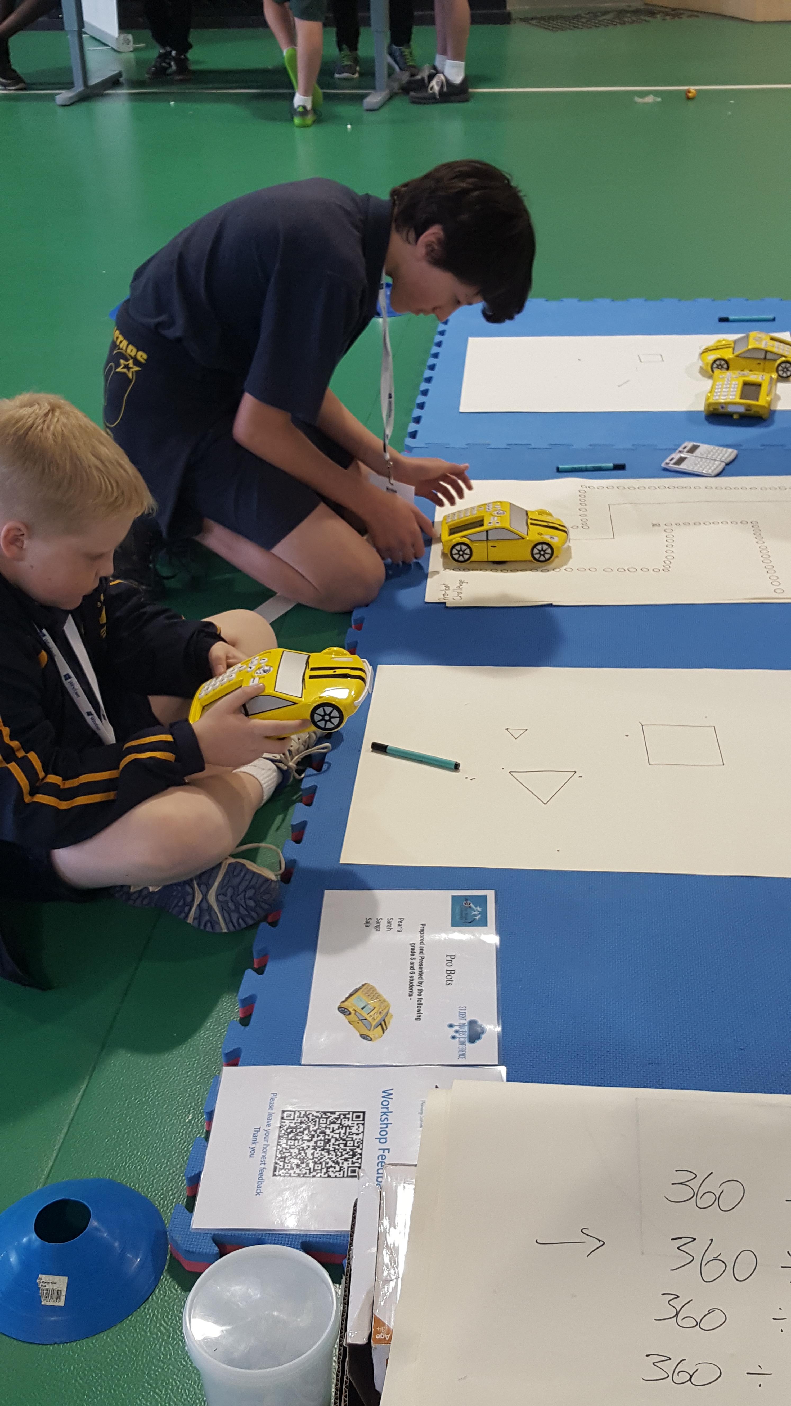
the navy blue t-shirt at x=272, y=287 width estimate: 0.4 meters
real length of the navy shorts at x=197, y=442: 0.4 meters
the large white paper sheet at x=309, y=1140 - width: 0.2 meters
more remote of the large white paper sheet at x=309, y=1140 and the navy shorts at x=197, y=442: the navy shorts
the white lanyard at x=385, y=386 depth value: 2.6 meters
the large white paper sheet at x=309, y=1140 len: 0.4 meters
